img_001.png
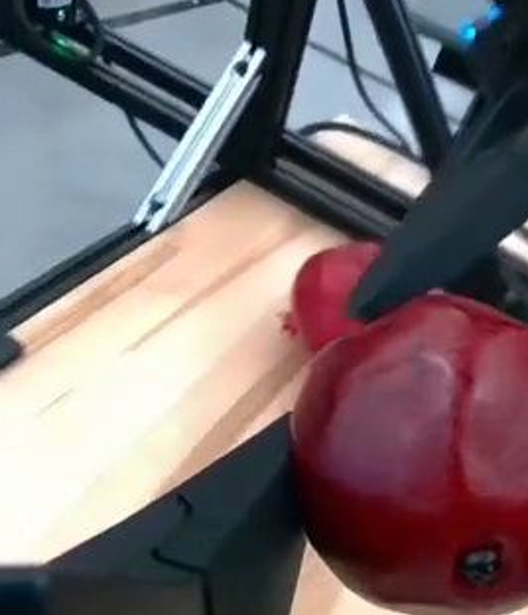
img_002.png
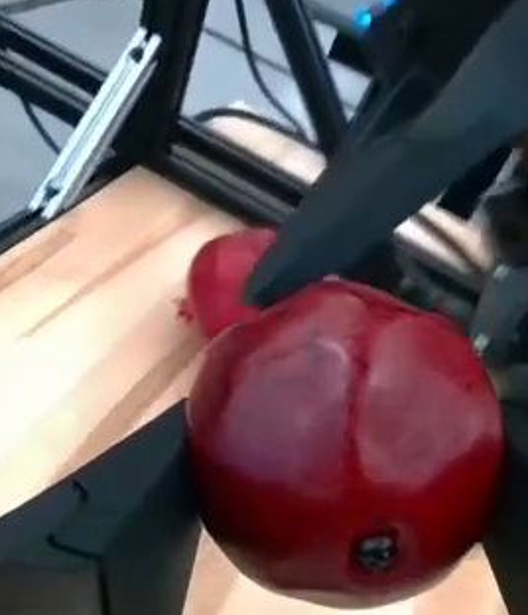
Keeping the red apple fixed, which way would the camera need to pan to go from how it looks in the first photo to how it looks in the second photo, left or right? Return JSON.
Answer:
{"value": "right"}
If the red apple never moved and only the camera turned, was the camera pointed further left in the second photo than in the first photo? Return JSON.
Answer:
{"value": "no"}
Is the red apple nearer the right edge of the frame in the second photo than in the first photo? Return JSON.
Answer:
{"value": "no"}
